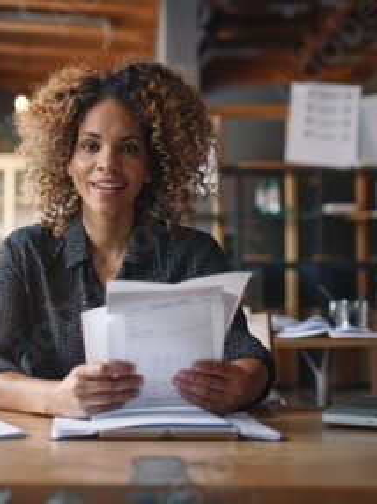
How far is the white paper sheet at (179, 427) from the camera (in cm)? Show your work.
Endpoints: (50, 431), (281, 433)
True size: about 33.0 cm
Size in pixels = sqrt((281 - 50)^2 + (433 - 431)^2) = 231 px
Focal length: about 820 px
Depth = focal length * true size / size in pixels = 820 * 33.0 / 231 = 117.1 cm
